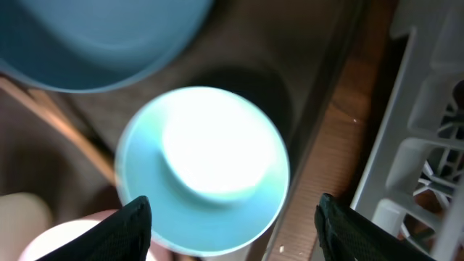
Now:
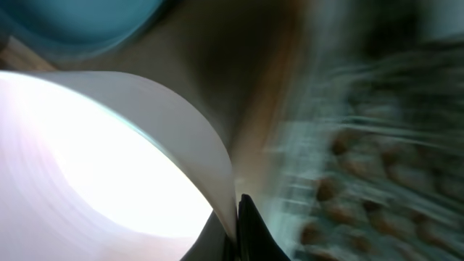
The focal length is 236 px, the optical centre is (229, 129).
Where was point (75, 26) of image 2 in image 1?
[88, 49]
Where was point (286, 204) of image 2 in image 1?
out of view
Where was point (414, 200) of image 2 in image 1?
out of view
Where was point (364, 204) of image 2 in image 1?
out of view
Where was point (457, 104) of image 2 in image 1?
out of view
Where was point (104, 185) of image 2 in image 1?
out of view
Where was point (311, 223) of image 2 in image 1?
out of view
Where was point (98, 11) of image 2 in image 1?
[116, 31]
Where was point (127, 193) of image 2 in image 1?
out of view
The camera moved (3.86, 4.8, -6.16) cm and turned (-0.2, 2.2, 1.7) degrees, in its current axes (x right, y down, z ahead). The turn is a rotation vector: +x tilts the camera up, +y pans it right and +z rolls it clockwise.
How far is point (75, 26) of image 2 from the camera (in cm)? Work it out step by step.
In image 1: (88, 49)
Lens distortion: small
Corrected for the turn = (88, 49) rotated by (0.2, -2.2, -1.7) degrees = (73, 51)
Shift in y = 51 - 26 = 25 px
Pixels from centre = 51 - 129 = -78 px
Depth = (focal length * move down - pixels from centre * move ahead) / shift = (236 * 4.8 - (-78) * (-6.16)) / 25 = (1132.8 - 480.48) / 25 = 652.32 / 25 = 26.1 cm
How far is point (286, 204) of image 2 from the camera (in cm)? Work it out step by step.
In image 1: out of view, so can't triangulate
Estimated depth: about 27.3 cm
